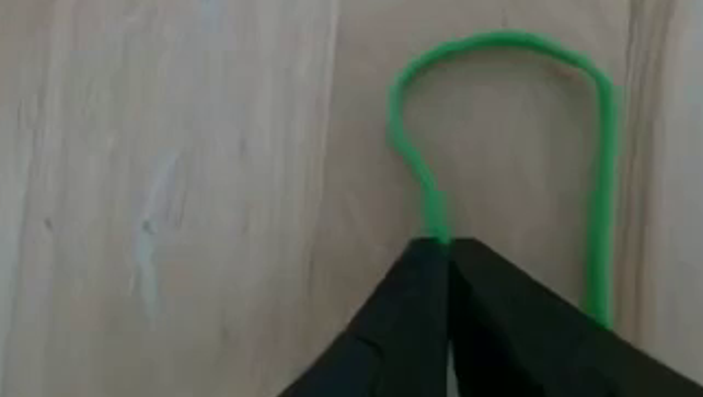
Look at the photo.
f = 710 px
Question: Estimate the distance between the camera and the point at 636,84.
Answer: 4.0 inches

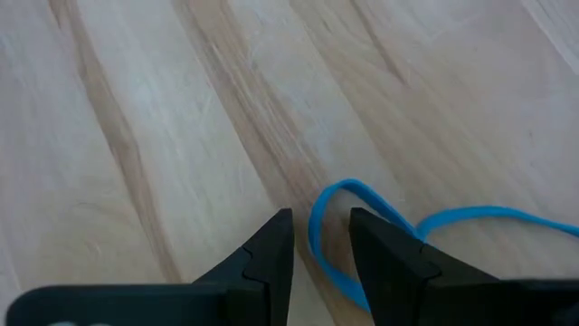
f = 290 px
Question: Estimate the distance between the camera and the point at 134,239.
Answer: 3.9 inches

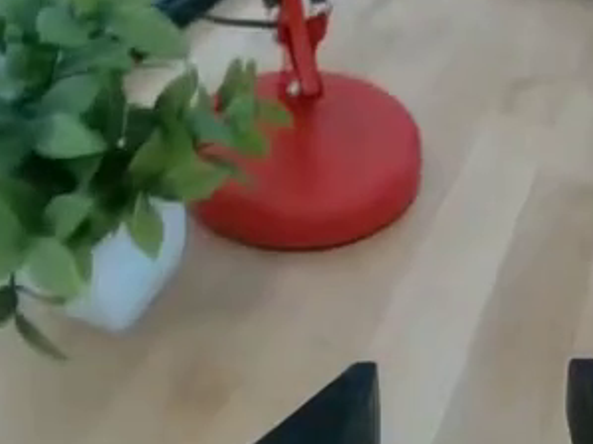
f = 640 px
Question: Estimate the distance between the camera and the small potted plant at 28,163.
Answer: 9.5 inches

